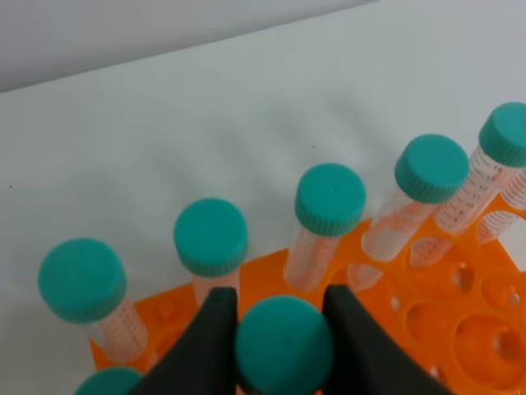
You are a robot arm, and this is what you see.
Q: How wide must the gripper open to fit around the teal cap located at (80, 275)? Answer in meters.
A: 0.022 meters
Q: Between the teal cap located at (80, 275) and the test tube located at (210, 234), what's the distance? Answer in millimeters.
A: 34 millimeters
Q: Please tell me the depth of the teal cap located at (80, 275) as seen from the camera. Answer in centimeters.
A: 12.5 centimeters
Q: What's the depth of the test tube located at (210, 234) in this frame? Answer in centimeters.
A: 13.5 centimeters
